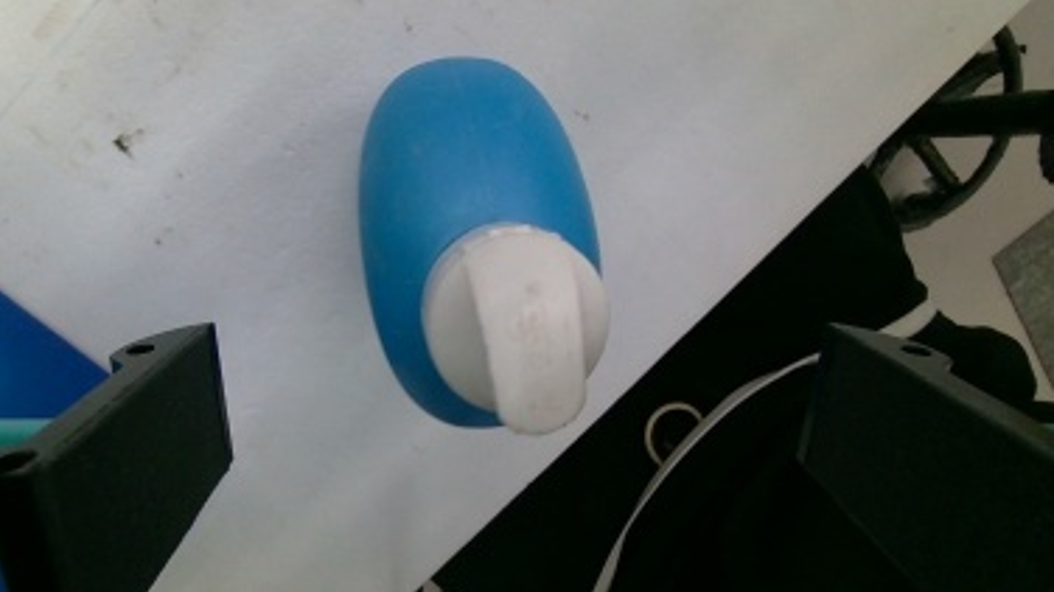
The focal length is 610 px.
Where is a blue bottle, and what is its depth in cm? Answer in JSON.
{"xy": [477, 228], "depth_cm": 11.4}
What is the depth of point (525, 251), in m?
0.103
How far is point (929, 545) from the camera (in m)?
0.078
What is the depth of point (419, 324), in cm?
12.1
